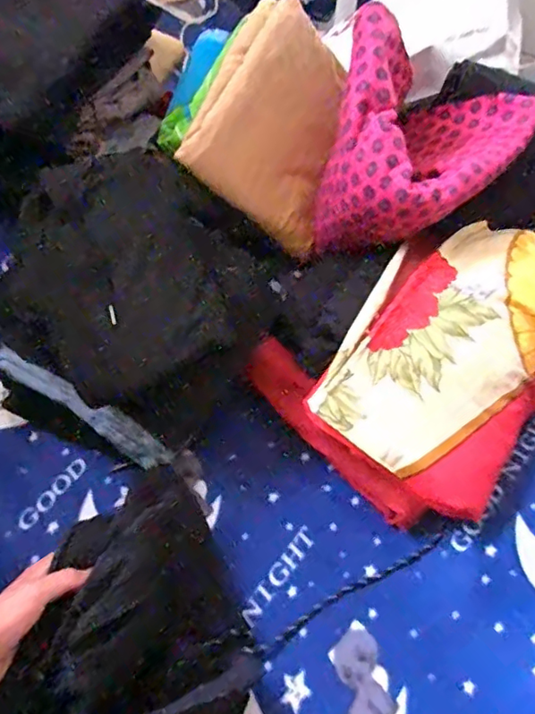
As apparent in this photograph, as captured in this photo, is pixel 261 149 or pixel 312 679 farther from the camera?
pixel 261 149

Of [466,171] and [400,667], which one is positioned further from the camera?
[466,171]

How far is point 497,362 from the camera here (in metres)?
0.651

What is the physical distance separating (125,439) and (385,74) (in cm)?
53.5

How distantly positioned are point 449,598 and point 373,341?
0.963 ft

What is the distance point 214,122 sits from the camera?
0.693 m

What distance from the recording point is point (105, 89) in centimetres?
69.9

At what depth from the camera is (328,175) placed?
696mm

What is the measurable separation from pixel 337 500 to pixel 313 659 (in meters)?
0.175

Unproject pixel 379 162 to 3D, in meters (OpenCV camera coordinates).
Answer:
(0.131, -0.228, 0.638)

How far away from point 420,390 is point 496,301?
0.166m

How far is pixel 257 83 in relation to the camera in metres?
0.712

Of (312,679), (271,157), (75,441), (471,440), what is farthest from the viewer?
(271,157)

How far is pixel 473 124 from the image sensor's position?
77.9 centimetres

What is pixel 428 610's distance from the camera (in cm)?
59.3

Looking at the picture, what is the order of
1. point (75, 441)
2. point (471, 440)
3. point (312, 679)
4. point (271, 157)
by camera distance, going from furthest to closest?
point (271, 157) > point (75, 441) > point (471, 440) > point (312, 679)

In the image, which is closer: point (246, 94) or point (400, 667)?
point (400, 667)

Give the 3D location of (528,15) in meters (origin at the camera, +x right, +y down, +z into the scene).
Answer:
(0.476, -0.623, 0.995)

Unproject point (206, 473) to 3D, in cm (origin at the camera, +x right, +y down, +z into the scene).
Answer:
(-7.4, 14.2, 66.2)

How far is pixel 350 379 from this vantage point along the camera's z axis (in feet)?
1.991

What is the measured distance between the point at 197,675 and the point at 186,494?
0.187m

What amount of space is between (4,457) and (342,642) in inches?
17.71

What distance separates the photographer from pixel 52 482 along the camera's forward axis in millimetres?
656
